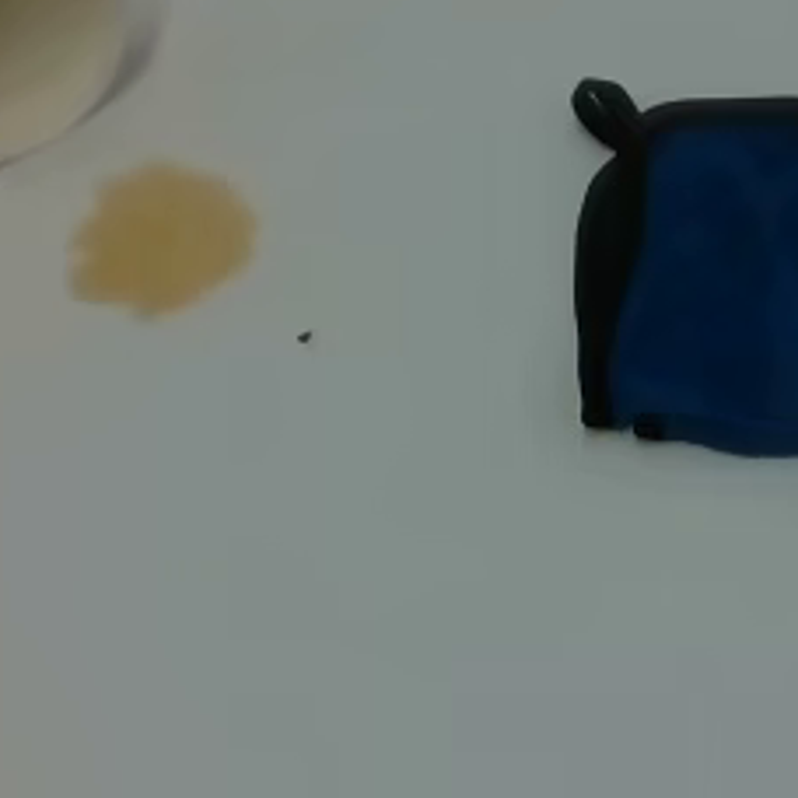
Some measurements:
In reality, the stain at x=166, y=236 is 2.0 in wide.
